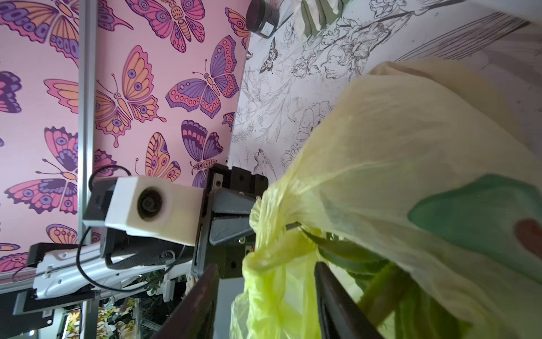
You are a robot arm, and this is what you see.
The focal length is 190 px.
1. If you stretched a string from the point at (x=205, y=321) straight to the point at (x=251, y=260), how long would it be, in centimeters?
3.4
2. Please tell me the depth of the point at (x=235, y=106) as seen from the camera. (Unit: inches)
28.9
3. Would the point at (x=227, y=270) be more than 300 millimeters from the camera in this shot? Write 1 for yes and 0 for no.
0
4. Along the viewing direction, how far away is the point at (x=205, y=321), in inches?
3.1
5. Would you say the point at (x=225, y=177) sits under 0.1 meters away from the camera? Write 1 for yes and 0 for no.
0
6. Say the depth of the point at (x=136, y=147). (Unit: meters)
0.591
